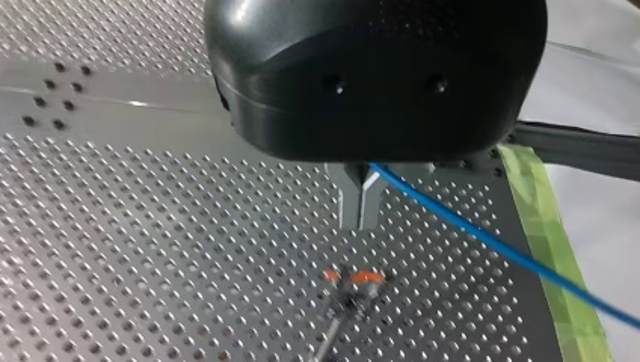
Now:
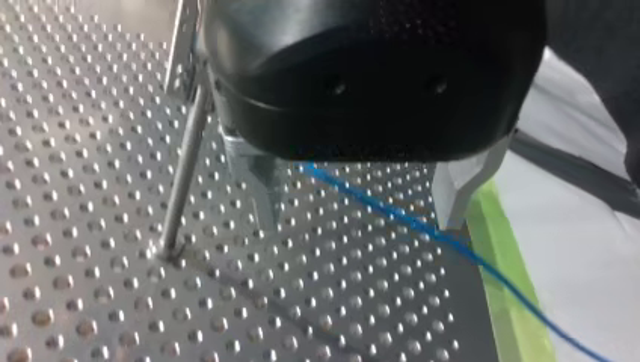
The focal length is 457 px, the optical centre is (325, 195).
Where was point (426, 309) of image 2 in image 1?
[501, 318]
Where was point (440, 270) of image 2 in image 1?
[508, 281]
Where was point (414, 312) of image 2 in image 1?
[492, 323]
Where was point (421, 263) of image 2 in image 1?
[493, 279]
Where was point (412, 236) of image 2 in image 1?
[484, 256]
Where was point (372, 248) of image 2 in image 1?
[454, 277]
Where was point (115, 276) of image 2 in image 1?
out of view
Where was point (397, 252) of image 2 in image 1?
[474, 274]
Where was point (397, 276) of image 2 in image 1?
[477, 296]
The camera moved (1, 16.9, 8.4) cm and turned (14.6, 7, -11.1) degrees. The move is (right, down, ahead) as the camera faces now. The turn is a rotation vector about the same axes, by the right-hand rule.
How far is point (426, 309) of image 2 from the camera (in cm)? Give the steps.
Same point in image 1: (501, 318)
Lens distortion: small
Corrected for the turn = (501, 318) rotated by (-14.6, -7, 11.1) degrees = (416, 477)
Parallax in y = 477 - 309 = 168 px
Pixels from centre = 477 - 195 = 282 px
Depth = (focal length × move down - pixels from centre × move ahead) / parallax = (457 × 16.9 - 282 × 8.4) / 168 = (7723.3 - 2368.8) / 168 = 5354.5 / 168 = 31.9 cm
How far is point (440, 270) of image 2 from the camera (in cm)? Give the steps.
Same point in image 1: (508, 281)
Lens distortion: small
Corrected for the turn = (508, 281) rotated by (-14.6, -7, 11.1) degrees = (428, 435)
Parallax in y = 435 - 270 = 165 px
Pixels from centre = 435 - 195 = 240 px
Depth = (focal length × move down - pixels from centre × move ahead) / parallax = (457 × 16.9 - 240 × 8.4) / 165 = (7723.3 - 2016) / 165 = 5707.3 / 165 = 34.6 cm
